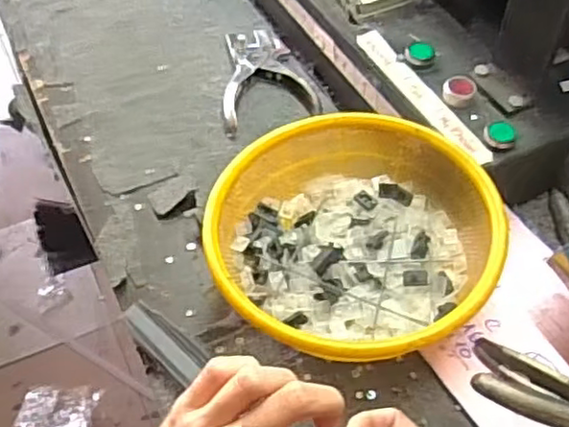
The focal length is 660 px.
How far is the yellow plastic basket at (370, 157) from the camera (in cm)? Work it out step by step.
Edge pixels: (200, 237), (508, 237)
Real size across the view ≈ 25.7 cm
Size in pixels = 508 - 200 = 308 px
Distance from the camera = focal length × real size / size in pixels = 660 × 25.7 / 308 = 55.1 cm
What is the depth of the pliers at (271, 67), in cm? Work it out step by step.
Edge pixels: (233, 33), (233, 138)
Real size across the view ≈ 11.5 cm
Size in pixels = 138 - 33 = 105 px
Distance from the camera = focal length × real size / size in pixels = 660 × 11.5 / 105 = 72.3 cm
